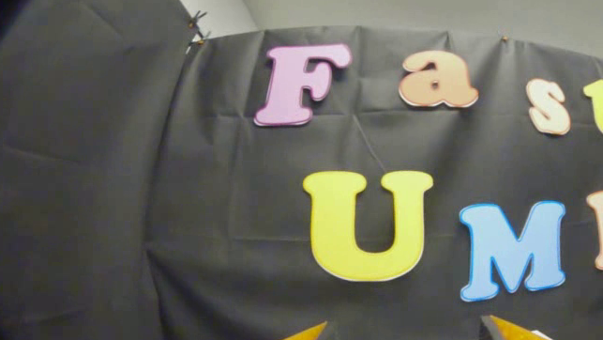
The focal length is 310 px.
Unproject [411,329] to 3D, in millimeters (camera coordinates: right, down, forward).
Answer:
(256, 479, 649)

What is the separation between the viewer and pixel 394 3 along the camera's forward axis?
191.2cm

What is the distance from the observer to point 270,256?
30.43 inches

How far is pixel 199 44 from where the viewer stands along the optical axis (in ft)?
3.563

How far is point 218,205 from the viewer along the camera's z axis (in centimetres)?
84.3

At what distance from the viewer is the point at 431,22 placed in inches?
77.44

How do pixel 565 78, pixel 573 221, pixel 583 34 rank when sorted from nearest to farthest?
pixel 573 221, pixel 565 78, pixel 583 34

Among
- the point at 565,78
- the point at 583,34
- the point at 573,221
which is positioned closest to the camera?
the point at 573,221

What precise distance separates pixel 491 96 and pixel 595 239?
667 mm

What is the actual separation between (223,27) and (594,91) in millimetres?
2200

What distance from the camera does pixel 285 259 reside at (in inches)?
30.17

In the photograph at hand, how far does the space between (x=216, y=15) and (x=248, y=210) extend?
166.9 centimetres

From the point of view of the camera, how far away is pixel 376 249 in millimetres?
741

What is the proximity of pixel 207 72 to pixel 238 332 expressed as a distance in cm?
95.2

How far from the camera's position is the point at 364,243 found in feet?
2.468

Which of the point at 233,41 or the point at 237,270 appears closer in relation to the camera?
the point at 237,270

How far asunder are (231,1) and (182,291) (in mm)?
2148

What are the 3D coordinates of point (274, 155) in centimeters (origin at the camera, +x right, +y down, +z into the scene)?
(-8.2, -4.8, 88.1)

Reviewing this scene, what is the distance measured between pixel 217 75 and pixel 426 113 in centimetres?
74.3

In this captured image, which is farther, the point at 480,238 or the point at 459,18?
the point at 459,18

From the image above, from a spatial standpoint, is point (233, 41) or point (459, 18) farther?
point (459, 18)

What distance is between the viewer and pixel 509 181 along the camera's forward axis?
726 mm

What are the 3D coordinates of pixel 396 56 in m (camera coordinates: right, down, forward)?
(0.295, -0.448, 0.929)
